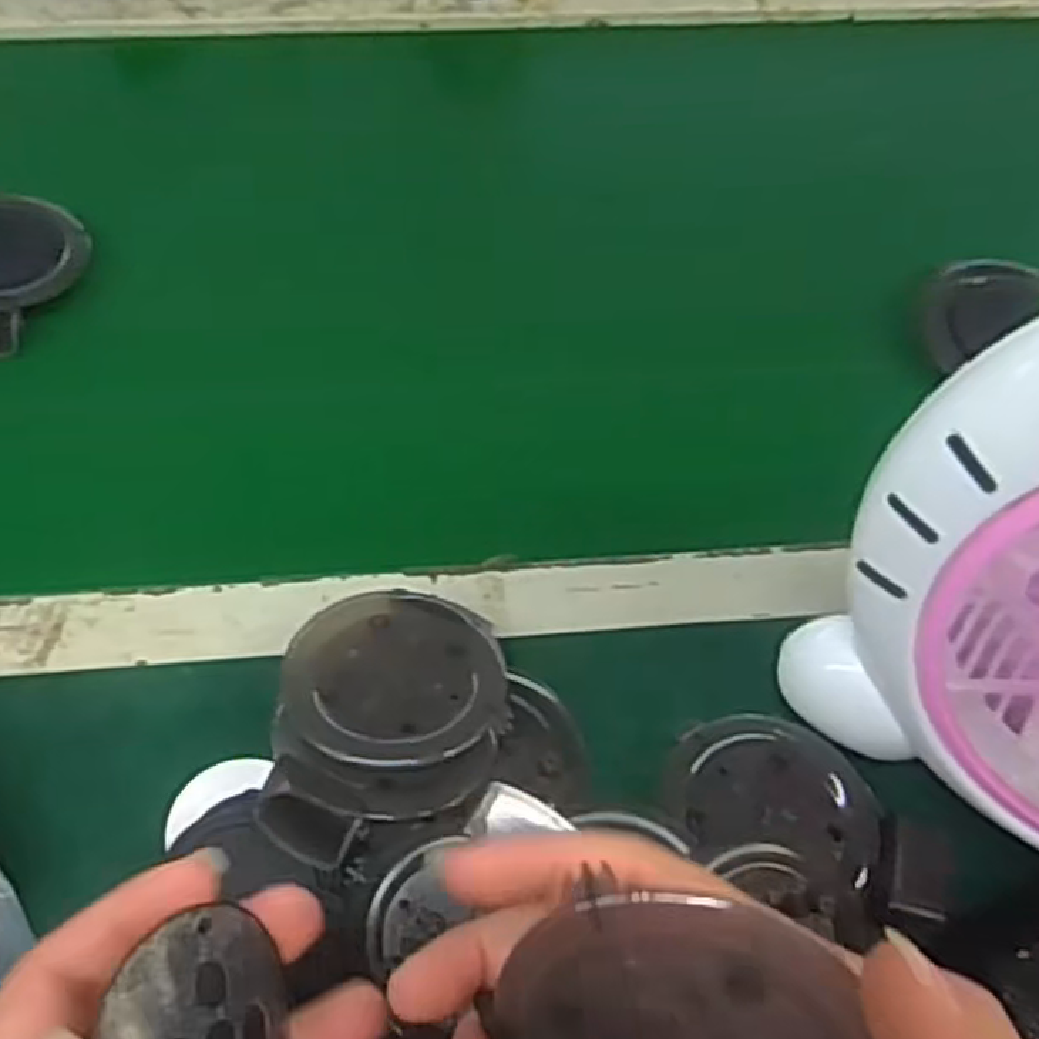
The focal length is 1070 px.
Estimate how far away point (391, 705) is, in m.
0.431
